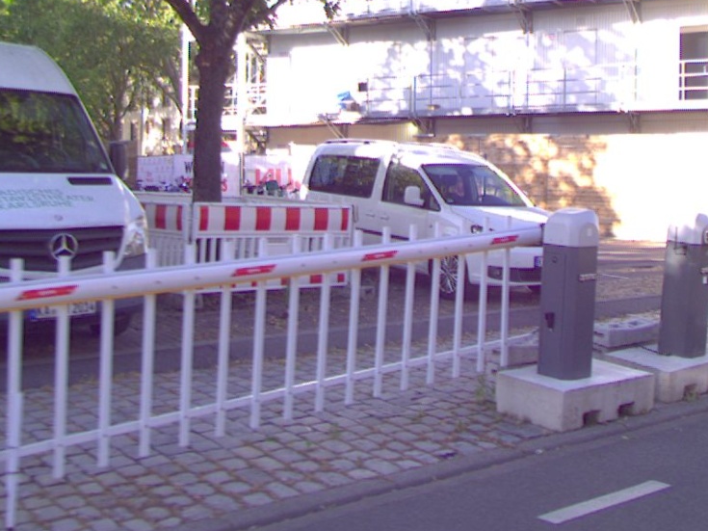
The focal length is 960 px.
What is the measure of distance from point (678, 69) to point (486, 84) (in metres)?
5.32

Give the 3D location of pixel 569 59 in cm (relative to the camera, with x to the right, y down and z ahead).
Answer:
(578, -529, 2501)

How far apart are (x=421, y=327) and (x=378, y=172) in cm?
359

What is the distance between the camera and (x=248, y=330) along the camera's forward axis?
895 cm

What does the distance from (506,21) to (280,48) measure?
7794mm

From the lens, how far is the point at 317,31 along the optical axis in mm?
29345

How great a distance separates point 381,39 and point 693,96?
967 centimetres

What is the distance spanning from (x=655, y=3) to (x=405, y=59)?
7.44 m

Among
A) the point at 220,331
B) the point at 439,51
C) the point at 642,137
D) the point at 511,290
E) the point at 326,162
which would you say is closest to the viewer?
the point at 511,290

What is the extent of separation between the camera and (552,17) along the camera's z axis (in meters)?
25.2

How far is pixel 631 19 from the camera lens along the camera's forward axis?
24.0m

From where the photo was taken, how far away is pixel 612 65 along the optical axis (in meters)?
24.4

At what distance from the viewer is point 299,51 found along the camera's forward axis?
1172 inches

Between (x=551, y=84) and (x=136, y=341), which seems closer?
(x=136, y=341)

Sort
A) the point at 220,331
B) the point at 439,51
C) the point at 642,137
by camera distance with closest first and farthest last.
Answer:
the point at 220,331
the point at 642,137
the point at 439,51

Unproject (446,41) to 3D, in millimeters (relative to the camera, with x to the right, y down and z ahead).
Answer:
(2673, -6162, 26957)

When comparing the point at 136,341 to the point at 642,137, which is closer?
the point at 136,341

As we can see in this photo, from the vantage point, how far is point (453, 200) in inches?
523

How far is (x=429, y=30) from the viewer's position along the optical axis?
27145 mm

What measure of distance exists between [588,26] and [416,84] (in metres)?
5.32

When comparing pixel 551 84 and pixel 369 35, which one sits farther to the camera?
pixel 369 35

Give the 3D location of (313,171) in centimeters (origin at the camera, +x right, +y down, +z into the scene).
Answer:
(-58, -135, 1411)

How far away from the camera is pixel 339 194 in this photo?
1341 cm
